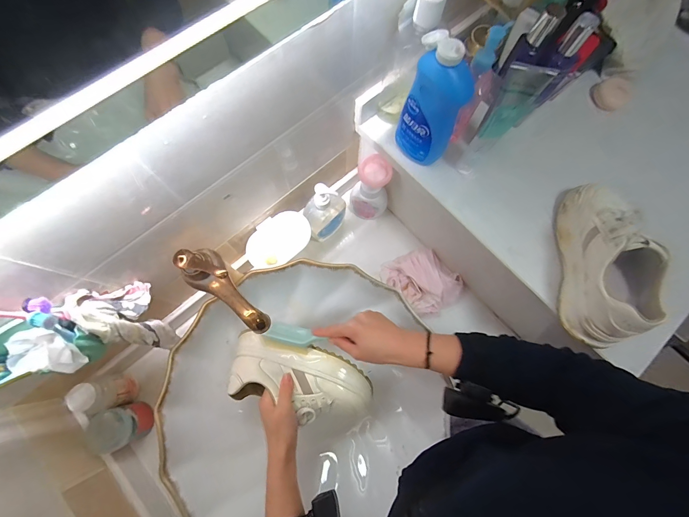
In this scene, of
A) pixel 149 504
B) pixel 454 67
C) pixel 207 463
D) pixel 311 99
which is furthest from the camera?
pixel 149 504

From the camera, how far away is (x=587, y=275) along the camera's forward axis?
1.410 feet

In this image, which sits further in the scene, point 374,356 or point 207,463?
point 207,463

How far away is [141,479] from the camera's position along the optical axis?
568mm

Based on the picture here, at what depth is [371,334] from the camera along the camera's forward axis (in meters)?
0.442

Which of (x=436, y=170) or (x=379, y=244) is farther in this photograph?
(x=379, y=244)

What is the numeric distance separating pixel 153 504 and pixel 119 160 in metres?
0.609

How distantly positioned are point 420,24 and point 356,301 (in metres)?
0.435

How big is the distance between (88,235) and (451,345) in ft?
1.513

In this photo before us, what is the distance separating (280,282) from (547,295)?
438 mm

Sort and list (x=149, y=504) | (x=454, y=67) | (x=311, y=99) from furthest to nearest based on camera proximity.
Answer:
(x=149, y=504)
(x=311, y=99)
(x=454, y=67)

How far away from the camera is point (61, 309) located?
1.278 feet

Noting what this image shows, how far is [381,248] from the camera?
2.361ft

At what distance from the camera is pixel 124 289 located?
450 mm

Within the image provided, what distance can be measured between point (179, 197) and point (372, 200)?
1.249 ft

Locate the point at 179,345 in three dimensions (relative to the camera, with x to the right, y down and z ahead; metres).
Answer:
(-0.266, 0.140, 0.498)

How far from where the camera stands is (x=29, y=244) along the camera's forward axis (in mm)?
302

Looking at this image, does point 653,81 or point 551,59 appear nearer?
point 551,59

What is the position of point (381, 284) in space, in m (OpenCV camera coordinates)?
(0.063, 0.045, 0.529)

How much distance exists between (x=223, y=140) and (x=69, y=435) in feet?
1.941

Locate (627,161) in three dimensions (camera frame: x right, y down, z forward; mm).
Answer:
(681, -233, 741)

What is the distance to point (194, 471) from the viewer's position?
0.478m

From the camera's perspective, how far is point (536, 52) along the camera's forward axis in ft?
1.572
